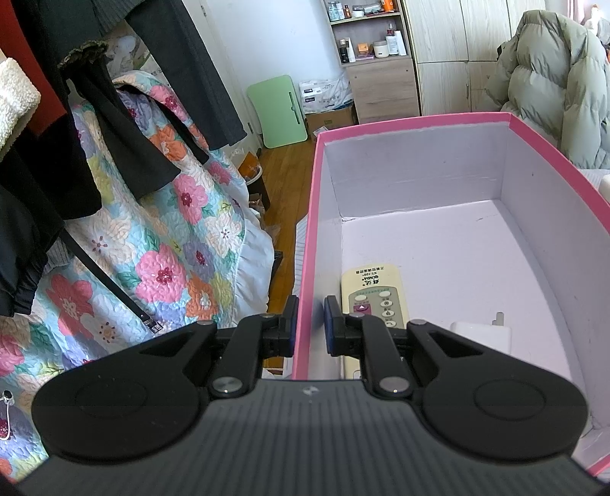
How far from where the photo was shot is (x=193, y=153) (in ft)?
3.016

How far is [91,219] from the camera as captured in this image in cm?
48.3

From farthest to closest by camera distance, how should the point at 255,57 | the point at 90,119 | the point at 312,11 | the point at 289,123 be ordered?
1. the point at 289,123
2. the point at 255,57
3. the point at 312,11
4. the point at 90,119

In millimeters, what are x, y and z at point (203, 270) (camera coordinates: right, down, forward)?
(-340, 105, 882)

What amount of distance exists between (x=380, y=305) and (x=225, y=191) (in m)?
0.919

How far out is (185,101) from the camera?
73.8cm

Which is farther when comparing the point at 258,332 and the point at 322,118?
the point at 322,118

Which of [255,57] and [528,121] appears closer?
[528,121]

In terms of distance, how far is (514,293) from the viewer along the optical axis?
0.200 metres

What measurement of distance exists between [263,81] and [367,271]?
222.4 centimetres

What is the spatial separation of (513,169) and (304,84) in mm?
2011

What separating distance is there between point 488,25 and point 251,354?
85.87 inches

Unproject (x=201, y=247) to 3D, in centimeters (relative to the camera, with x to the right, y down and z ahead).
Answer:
(-35.9, 2.9, 91.4)

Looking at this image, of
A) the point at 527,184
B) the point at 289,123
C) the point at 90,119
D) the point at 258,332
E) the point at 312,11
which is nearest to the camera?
the point at 258,332

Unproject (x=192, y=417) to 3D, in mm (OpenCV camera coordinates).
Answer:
(-23, 36, 46)

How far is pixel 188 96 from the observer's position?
721 millimetres

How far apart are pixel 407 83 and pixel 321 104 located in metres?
0.660

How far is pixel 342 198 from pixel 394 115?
1.813m

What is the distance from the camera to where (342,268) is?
27.5 cm

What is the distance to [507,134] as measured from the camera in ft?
0.742

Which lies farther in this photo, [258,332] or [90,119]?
[90,119]

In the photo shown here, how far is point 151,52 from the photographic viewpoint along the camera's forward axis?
59.9cm

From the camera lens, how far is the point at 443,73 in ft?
4.986
